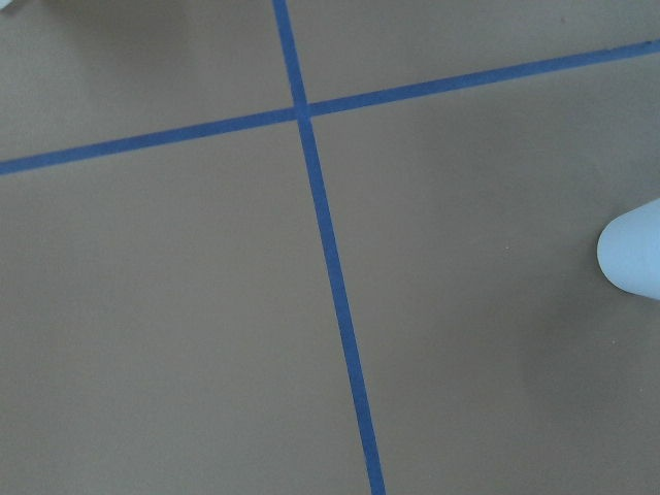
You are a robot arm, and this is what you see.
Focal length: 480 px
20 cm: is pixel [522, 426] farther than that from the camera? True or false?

True.

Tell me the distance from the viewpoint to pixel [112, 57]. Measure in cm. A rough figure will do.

35 cm.

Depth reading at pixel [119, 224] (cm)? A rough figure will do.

34 cm.

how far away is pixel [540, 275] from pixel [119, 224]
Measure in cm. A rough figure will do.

30 cm.

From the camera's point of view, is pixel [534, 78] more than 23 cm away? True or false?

True.

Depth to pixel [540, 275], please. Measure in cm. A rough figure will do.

34 cm.

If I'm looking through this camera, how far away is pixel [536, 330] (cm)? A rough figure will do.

34 cm.

